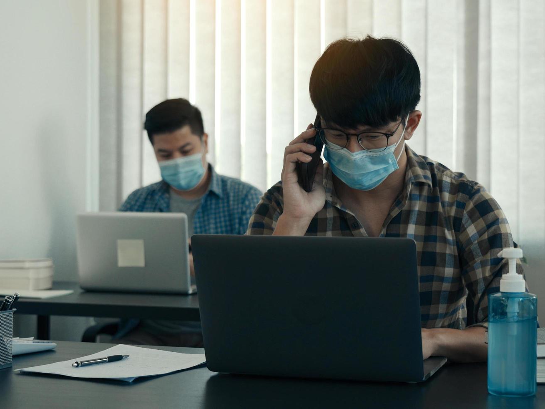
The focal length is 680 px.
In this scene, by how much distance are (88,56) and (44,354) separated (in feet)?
7.73

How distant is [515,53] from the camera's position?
3066 millimetres

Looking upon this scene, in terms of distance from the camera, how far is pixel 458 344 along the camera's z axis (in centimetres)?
121

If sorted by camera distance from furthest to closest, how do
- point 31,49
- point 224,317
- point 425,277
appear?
1. point 31,49
2. point 425,277
3. point 224,317

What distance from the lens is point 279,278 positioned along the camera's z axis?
101 centimetres

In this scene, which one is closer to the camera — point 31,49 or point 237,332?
point 237,332

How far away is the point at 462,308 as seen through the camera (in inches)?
62.5

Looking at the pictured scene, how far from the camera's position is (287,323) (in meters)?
1.02

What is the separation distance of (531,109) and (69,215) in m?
2.18

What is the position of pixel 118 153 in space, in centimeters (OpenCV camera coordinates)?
(-80, -26, 349)

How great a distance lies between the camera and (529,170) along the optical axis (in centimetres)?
304

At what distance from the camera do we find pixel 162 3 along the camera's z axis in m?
3.43

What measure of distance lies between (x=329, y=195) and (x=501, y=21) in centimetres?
190

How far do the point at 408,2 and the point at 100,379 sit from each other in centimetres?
258

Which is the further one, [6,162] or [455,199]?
[6,162]

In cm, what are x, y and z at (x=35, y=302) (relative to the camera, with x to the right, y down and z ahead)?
(-78, 32, 221)

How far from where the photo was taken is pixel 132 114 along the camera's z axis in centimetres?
347

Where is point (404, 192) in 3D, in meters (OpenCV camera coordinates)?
(0.30, -0.03, 1.56)

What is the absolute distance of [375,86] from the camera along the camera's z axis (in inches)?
55.5

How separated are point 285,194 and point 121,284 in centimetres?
104

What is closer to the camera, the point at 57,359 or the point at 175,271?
the point at 57,359

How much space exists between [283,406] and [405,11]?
260 cm

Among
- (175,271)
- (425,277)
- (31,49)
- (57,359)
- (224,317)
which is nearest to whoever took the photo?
(224,317)
